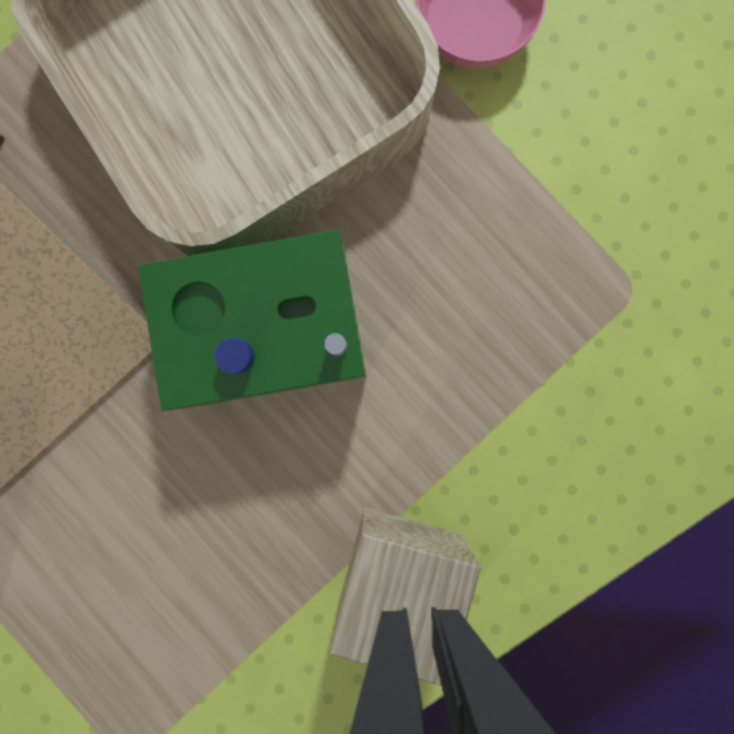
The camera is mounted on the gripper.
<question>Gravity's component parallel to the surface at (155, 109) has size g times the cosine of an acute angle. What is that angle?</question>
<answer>~90°.</answer>
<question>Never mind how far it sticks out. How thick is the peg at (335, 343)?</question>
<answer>~10mm.</answer>
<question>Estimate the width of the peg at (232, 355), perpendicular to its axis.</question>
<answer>~17mm.</answer>
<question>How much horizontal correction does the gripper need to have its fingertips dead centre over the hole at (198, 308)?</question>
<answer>~134mm.</answer>
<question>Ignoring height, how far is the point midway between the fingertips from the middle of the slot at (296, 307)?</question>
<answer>~104mm.</answer>
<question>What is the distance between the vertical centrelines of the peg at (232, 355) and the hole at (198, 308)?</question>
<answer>~31mm.</answer>
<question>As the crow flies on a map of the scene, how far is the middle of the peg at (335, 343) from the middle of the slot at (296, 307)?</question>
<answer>~28mm.</answer>
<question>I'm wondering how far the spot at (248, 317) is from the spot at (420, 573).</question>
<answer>~150mm.</answer>
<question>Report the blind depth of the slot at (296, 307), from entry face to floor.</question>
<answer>~9mm.</answer>
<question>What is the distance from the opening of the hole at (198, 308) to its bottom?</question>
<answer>~6mm.</answer>
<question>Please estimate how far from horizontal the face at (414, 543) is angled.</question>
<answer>~89°.</answer>
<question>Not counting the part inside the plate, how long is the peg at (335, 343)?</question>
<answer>~15mm.</answer>
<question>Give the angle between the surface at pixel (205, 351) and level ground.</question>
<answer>~0°.</answer>
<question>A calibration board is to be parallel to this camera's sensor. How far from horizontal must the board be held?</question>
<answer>~2°.</answer>
